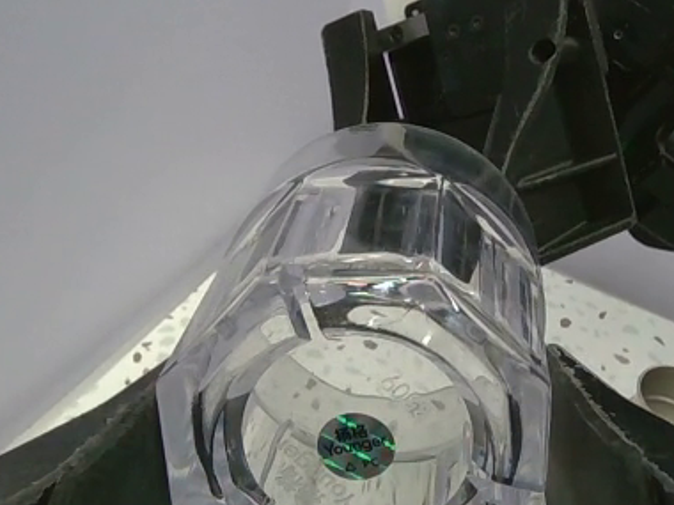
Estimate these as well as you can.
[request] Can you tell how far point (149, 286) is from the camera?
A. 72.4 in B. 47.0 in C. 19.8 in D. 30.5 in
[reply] D. 30.5 in
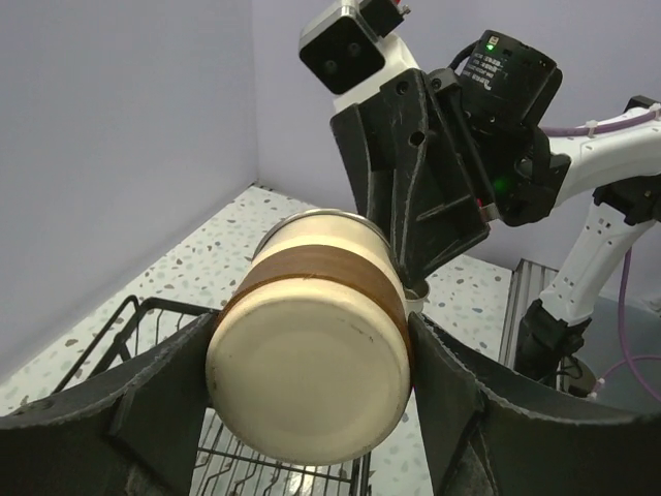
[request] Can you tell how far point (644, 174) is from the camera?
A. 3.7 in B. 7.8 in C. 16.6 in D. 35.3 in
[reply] C. 16.6 in
